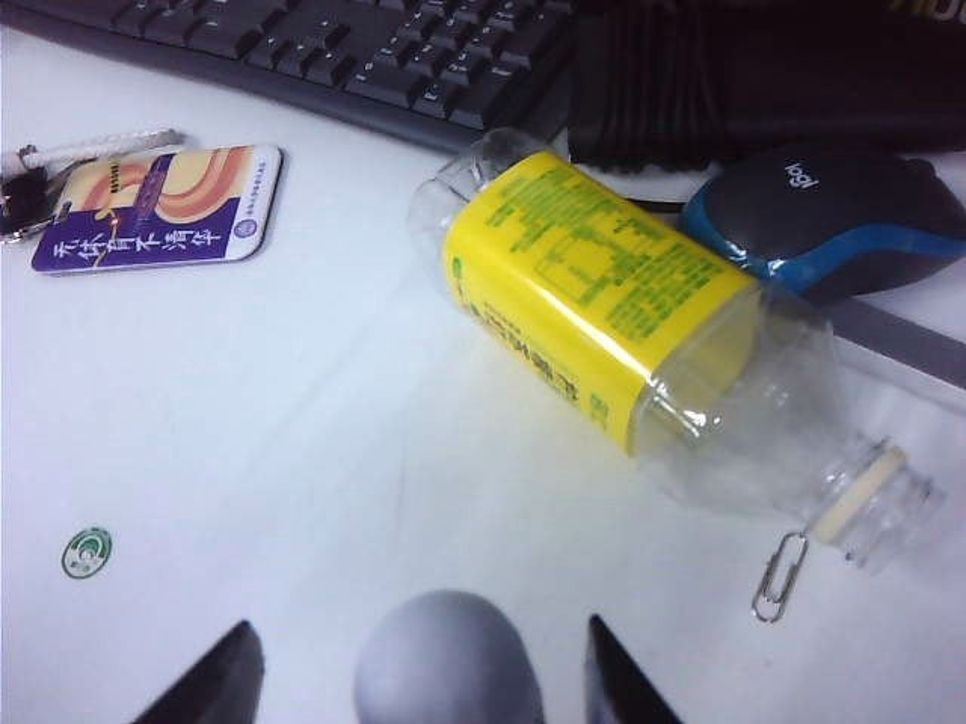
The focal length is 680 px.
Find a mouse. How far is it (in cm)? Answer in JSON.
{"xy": [830, 219], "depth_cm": 20.9}
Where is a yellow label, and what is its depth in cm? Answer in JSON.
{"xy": [584, 285], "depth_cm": 19.5}
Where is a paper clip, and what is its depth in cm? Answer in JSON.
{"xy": [766, 595], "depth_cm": 19.9}
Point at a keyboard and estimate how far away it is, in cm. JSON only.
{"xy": [433, 74], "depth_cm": 30.0}
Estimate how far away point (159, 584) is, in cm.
23.3
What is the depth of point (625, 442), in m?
0.20
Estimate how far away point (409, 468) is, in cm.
23.9
